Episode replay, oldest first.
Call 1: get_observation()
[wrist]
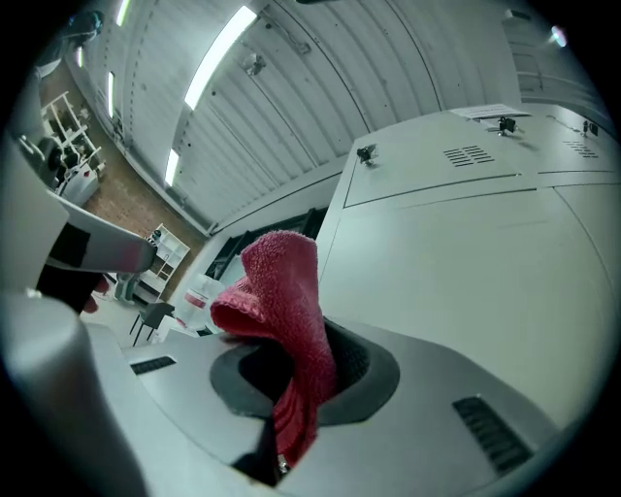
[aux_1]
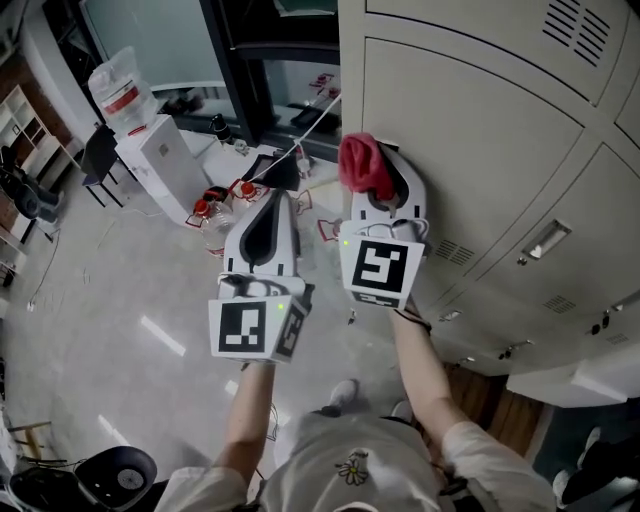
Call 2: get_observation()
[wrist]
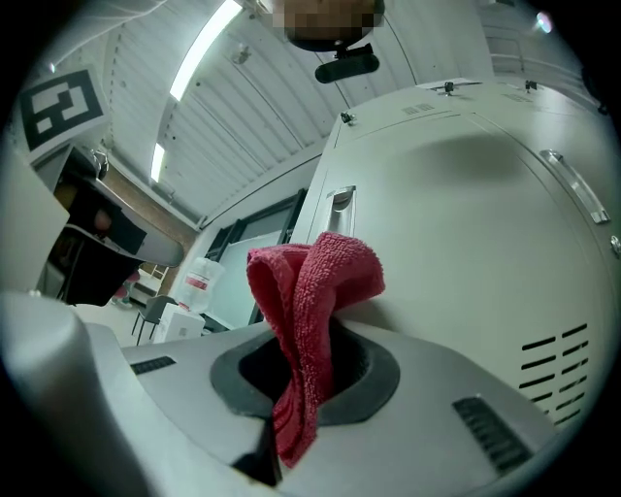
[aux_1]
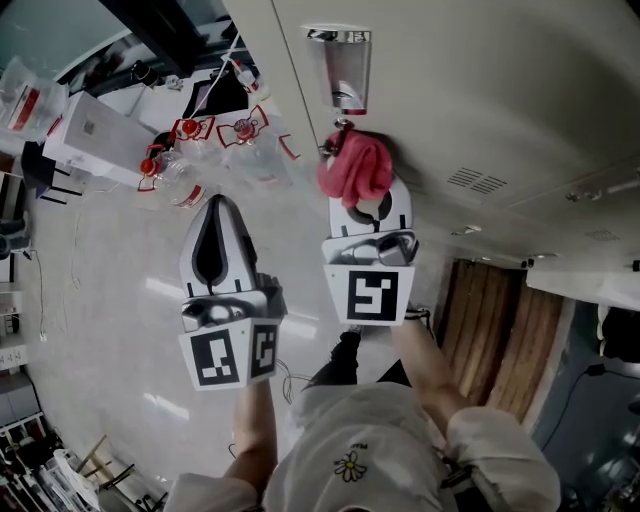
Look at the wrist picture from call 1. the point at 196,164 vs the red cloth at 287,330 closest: red cloth at 287,330
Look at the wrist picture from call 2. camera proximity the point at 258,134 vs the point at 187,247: point at 258,134
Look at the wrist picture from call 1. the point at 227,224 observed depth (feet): 10.1
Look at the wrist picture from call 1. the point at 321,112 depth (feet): 3.7
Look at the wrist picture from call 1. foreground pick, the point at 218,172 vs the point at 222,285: point at 222,285
